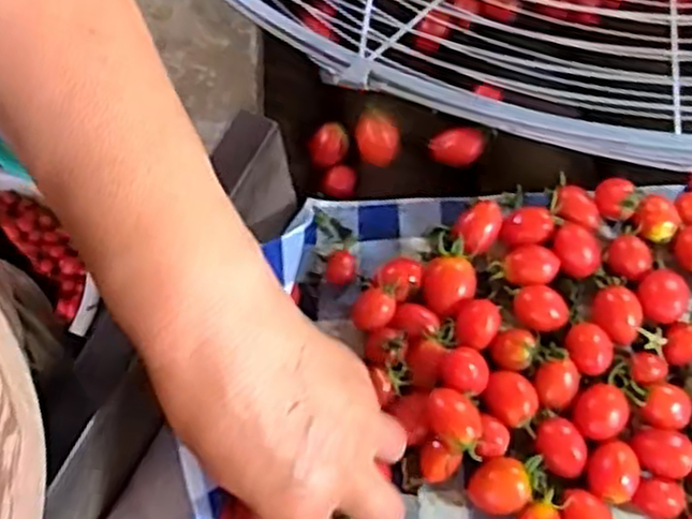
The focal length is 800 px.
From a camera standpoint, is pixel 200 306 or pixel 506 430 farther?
pixel 506 430

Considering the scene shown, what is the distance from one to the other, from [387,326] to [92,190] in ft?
0.61

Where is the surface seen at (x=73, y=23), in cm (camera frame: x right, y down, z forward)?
(-9.3, -8.0, 28.0)

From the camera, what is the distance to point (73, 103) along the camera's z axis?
27.7 centimetres

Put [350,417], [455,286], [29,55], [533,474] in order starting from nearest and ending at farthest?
[29,55]
[350,417]
[533,474]
[455,286]

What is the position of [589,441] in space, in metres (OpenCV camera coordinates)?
(0.125, 0.093, 0.403)

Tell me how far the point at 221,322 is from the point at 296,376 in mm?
40

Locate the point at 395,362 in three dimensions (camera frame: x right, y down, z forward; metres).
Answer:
(0.026, 0.054, 0.414)

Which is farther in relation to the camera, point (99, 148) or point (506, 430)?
point (506, 430)

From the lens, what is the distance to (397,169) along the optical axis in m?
0.55

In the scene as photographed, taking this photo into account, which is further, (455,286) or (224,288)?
(455,286)

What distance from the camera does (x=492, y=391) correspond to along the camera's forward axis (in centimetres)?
41.1

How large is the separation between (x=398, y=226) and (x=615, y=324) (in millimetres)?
135

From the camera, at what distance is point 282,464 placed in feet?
1.00

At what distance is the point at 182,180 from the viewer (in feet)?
0.96

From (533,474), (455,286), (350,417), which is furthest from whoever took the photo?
(455,286)

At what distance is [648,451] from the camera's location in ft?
1.30

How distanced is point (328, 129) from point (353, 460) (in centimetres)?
28.9

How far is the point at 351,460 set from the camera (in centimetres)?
32.3

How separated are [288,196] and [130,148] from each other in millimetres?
168

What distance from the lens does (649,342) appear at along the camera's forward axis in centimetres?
42.0

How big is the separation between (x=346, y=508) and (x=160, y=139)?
0.548ft

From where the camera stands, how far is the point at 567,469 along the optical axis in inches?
15.56
